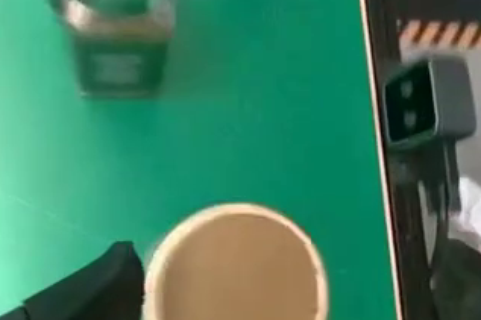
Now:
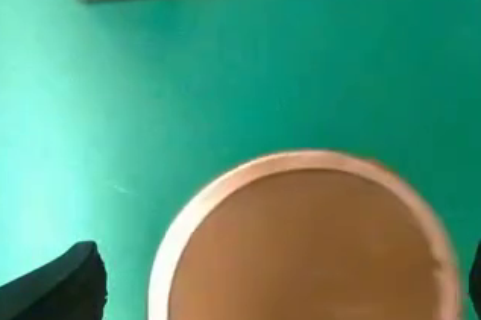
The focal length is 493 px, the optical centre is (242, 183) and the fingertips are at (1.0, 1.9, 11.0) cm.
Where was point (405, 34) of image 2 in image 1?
[316, 138]
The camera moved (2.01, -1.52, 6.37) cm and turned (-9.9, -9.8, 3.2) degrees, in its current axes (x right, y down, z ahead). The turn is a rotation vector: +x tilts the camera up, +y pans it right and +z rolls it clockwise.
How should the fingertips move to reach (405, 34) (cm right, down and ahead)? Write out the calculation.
Same point in image 1: (316, 138)
Lens distortion: small
Without the rotation = (316, 138) rotated by (9.9, 9.8, -3.2) degrees = (404, 39)
Disparity in y = 39 - 34 = 5 px, too small to triangulate
Depth: about 20.4 cm
Right of the camera = (x - centre x) * depth / focal length = (405 - 242) * 20.4 / 493 = 6.7 cm
Down from the camera = (y - centre y) * depth / focal length = (34 - 183) * 20.4 / 493 = -6.2 cm
From the fingertips = (right, down, depth) - fingertips = (6.7, -6.2, 20.4) - (1.0, 1.9, 11.0) = (5.7, -8.1, 9.4) cm
Is that point where the fingertips would close? no
